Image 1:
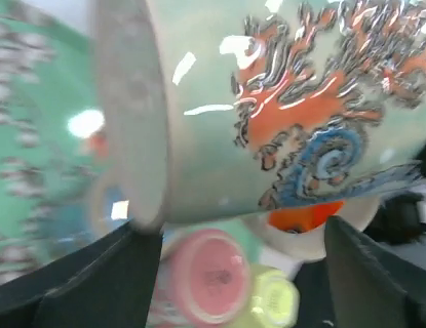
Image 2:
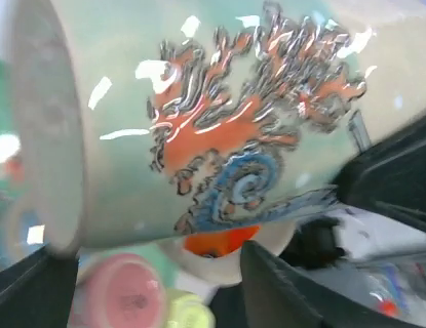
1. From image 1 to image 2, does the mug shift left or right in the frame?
Left.
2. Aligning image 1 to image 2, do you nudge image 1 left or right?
Left.
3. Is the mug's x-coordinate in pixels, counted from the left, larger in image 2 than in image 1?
No.
